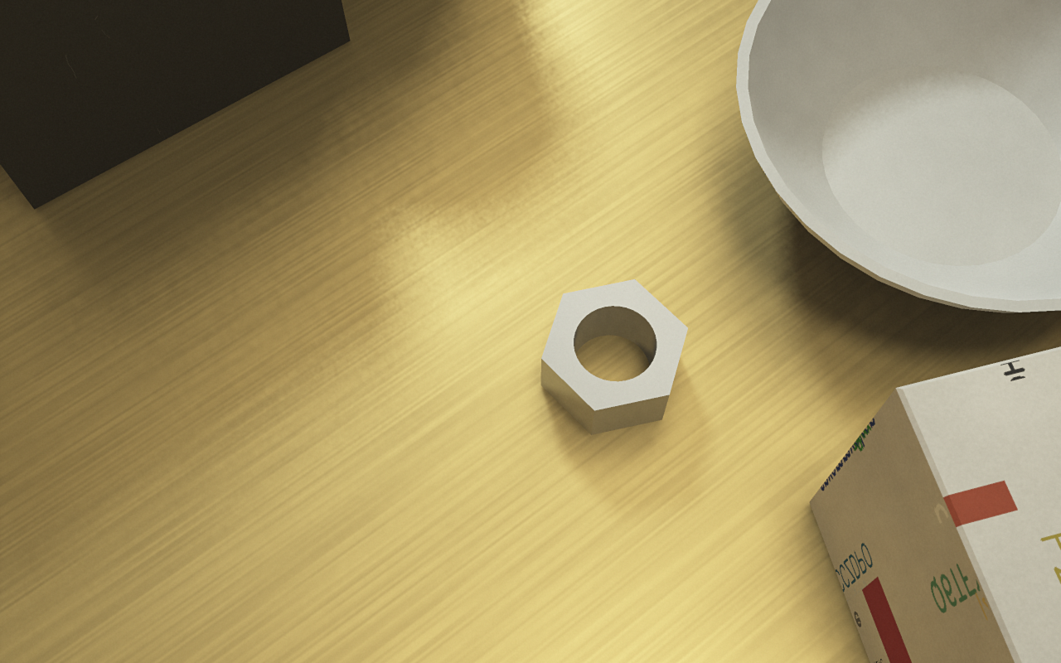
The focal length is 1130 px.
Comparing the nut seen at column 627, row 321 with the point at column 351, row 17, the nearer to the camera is the nut seen at column 627, row 321.
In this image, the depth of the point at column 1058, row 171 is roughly 312 millimetres.
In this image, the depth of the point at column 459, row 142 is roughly 321 millimetres.
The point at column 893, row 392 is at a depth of 210 millimetres.
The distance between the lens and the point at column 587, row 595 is 266 millimetres.
